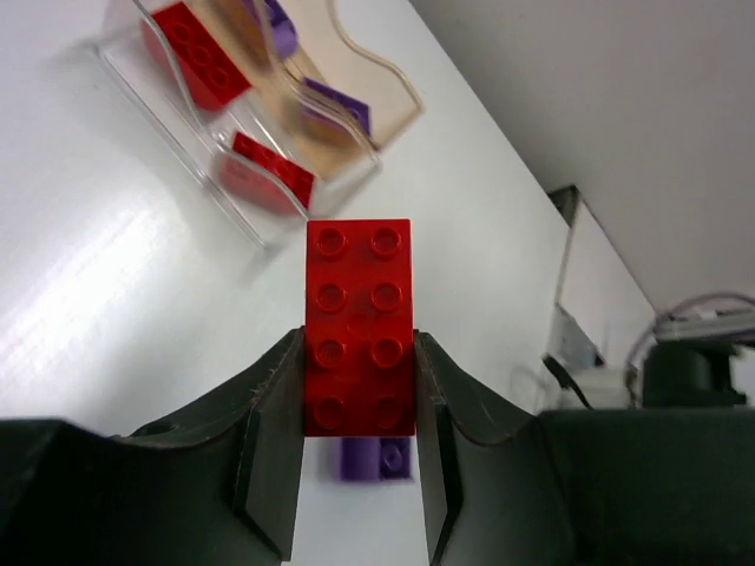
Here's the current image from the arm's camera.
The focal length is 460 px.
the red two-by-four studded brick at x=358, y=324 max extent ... 6.1 centimeters.
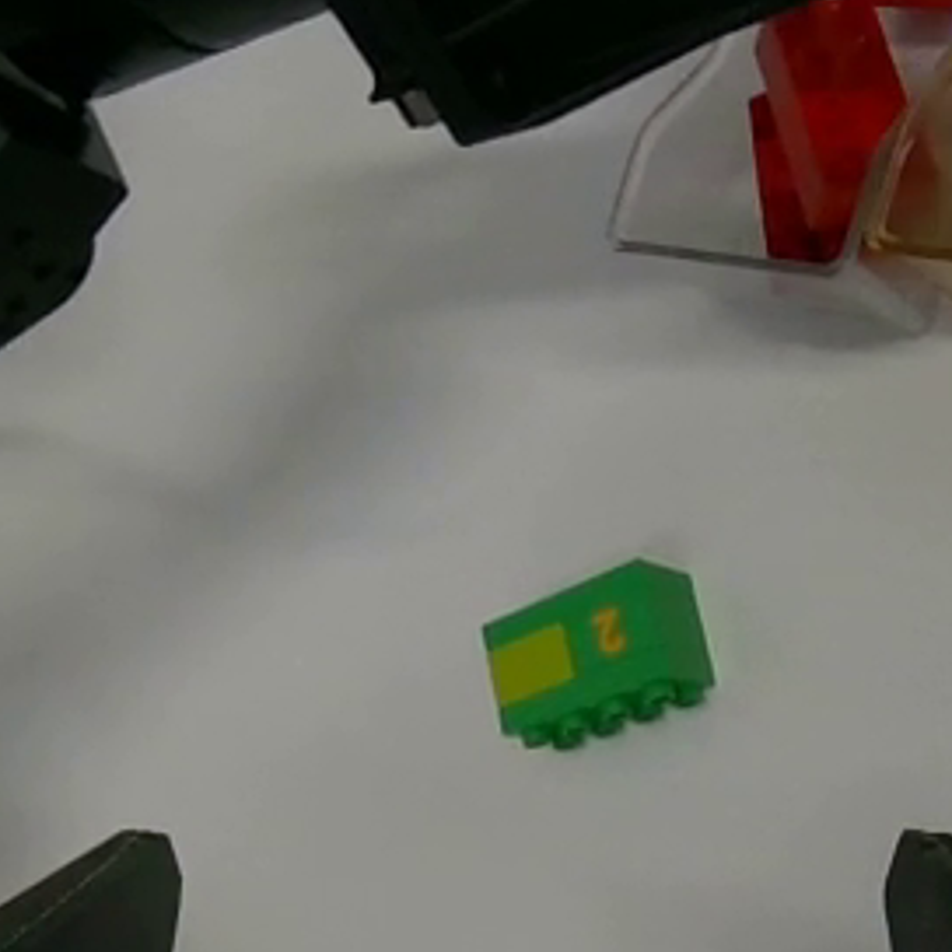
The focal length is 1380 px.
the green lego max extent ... 6.9 centimeters.
